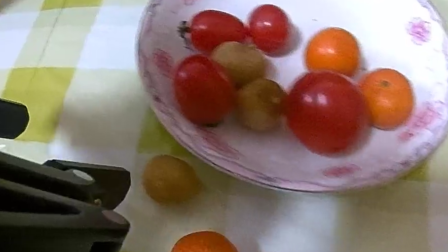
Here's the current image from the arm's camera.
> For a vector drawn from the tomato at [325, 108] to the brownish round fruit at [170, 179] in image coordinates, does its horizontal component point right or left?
left
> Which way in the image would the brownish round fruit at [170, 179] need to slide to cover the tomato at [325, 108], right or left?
right
